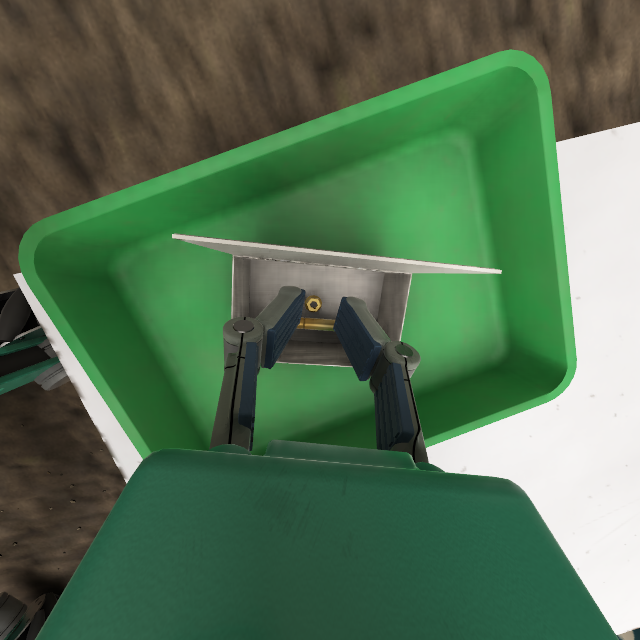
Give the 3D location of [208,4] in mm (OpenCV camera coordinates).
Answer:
(-140, -395, 294)

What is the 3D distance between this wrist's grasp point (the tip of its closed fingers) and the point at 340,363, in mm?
35

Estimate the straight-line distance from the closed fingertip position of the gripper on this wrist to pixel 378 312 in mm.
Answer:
71

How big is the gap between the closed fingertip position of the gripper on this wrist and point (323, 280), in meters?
0.054

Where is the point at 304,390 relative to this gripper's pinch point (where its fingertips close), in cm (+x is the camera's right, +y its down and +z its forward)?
(-1.3, 5.9, 6.8)

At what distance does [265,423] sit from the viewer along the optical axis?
0.651ft

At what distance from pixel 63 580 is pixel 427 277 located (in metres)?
0.849

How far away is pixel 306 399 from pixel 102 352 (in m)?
0.139

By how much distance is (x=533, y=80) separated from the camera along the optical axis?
0.121 meters

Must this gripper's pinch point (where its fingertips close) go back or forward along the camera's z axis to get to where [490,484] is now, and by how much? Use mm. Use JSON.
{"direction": "back", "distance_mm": 83}

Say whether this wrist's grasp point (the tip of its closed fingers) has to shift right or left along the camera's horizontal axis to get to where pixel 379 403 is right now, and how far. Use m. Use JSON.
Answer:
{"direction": "right", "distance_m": 0.023}

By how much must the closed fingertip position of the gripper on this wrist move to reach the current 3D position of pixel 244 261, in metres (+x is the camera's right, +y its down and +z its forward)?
(-0.048, -0.036, 0.021)

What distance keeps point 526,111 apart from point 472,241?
74 mm

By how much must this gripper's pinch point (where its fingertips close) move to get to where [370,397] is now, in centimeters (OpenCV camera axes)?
(4.3, 6.7, 7.4)

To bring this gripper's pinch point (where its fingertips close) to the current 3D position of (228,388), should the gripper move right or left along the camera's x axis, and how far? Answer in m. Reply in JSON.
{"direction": "left", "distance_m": 0.029}

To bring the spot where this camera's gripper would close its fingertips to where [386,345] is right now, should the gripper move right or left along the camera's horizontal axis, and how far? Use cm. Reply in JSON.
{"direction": "right", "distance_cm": 2.8}

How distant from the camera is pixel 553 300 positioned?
0.153 meters

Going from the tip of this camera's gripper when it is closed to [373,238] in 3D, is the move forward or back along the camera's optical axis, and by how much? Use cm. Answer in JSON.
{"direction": "forward", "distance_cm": 4.6}

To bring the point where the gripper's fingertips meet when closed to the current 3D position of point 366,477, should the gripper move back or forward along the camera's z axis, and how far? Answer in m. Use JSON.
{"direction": "back", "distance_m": 0.086}

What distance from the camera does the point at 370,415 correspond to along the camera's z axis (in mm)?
198
